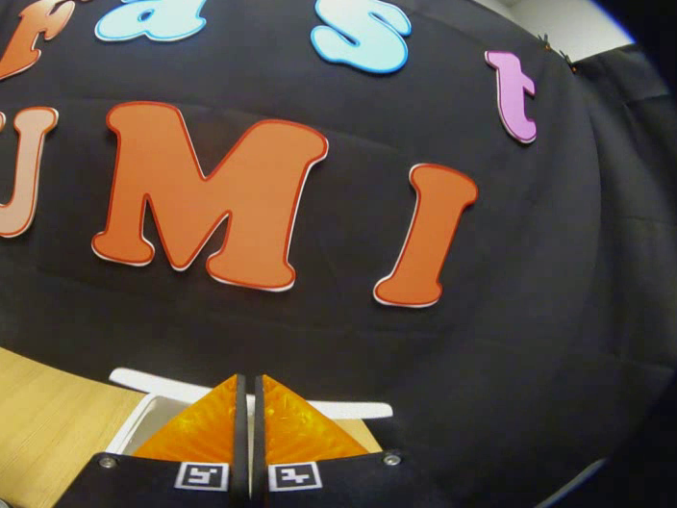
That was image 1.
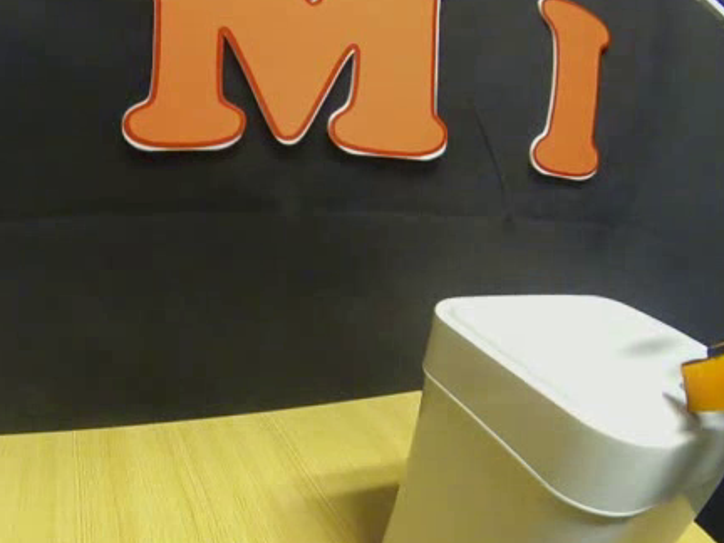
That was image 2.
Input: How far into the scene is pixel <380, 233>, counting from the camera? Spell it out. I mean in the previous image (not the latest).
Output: Fifty-two centimetres.
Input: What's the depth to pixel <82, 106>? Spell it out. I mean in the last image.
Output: Forty-two centimetres.
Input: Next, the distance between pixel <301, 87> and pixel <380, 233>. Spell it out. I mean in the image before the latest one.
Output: Thirty-one centimetres.
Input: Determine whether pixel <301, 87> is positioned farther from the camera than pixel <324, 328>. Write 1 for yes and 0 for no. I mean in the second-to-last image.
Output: 0
